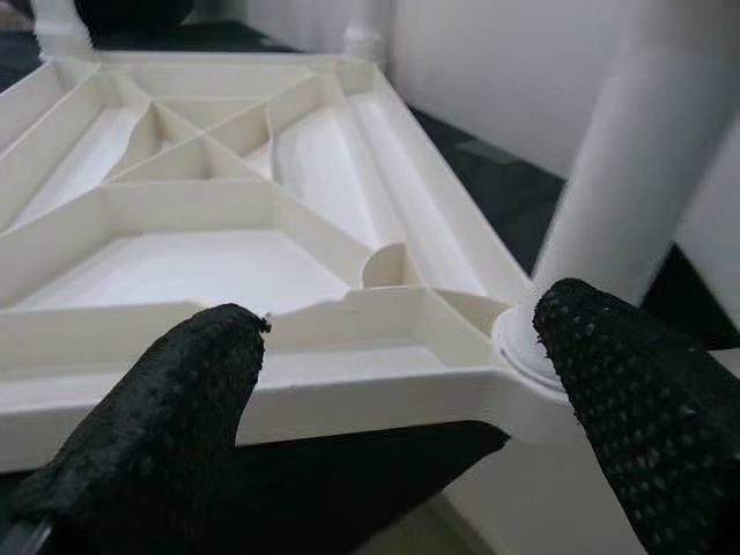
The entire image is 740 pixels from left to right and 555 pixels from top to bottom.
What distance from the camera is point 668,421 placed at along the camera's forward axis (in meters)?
0.06

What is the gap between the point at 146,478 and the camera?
58 millimetres

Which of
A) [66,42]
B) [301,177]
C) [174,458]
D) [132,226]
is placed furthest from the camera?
[66,42]

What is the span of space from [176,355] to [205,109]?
0.37 m

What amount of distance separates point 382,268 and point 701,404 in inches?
7.27

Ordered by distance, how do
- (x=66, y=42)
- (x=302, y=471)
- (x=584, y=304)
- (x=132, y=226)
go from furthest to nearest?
(x=66, y=42) → (x=132, y=226) → (x=302, y=471) → (x=584, y=304)

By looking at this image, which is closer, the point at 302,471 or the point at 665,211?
the point at 665,211

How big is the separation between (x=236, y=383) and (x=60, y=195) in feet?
0.99

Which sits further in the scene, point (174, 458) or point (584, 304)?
point (584, 304)

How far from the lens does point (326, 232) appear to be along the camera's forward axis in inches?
10.51

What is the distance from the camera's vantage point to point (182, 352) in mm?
75

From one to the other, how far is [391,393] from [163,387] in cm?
11.9

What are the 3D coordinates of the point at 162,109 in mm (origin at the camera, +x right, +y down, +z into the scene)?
(-166, -134, 381)

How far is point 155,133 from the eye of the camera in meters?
0.37

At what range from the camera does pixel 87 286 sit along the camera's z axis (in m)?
0.25

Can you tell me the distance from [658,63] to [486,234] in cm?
14.3

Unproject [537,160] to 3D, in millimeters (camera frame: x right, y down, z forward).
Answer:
(149, -104, 424)

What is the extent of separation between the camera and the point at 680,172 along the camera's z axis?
0.13 metres

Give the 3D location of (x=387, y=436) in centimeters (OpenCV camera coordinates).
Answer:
(0.7, 6.4, 19.0)

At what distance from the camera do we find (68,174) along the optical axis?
0.34 m

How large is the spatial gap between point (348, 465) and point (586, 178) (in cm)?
13.4

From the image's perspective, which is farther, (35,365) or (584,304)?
(35,365)

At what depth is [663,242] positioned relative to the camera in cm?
14.3
